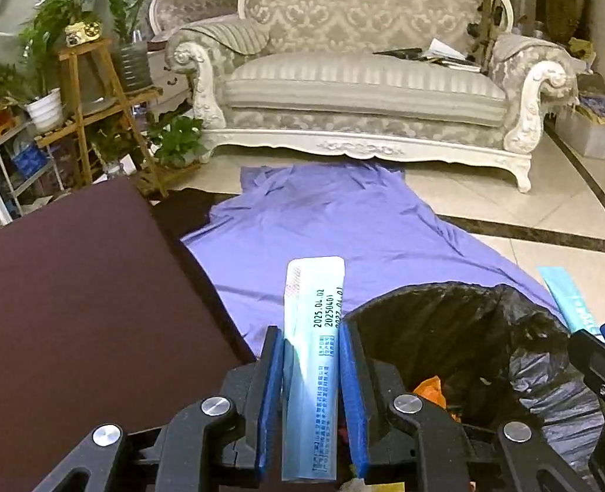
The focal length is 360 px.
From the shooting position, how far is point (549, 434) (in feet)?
0.727

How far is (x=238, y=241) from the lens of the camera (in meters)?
1.268

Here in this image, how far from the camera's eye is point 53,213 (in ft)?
1.066

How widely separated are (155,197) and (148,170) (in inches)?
5.10

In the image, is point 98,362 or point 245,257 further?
point 245,257

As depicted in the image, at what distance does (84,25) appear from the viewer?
0.965 m

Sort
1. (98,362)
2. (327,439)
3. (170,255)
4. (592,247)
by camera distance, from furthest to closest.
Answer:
(592,247)
(170,255)
(98,362)
(327,439)

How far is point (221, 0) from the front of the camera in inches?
119.66

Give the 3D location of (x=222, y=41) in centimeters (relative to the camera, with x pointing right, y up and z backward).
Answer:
(-38.0, 95.8, -146.5)

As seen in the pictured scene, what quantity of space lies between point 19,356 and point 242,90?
152.1 cm

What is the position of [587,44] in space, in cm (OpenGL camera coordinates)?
(217.5, 155.8, -177.8)

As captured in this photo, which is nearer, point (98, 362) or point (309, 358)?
point (309, 358)

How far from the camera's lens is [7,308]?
21.7cm

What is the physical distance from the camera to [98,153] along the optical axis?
4.198ft

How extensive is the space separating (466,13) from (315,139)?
1.151m

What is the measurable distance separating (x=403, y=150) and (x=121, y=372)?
1.517m

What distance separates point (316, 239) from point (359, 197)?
31.2 centimetres

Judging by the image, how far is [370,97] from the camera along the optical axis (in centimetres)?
137.6

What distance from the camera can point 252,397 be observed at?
83mm

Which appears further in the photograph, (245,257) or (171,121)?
(171,121)

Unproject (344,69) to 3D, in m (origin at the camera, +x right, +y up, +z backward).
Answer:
(0.175, 0.750, -1.391)

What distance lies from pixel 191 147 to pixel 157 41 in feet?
5.523

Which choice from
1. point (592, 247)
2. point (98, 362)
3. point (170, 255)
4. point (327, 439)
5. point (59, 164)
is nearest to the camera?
point (327, 439)
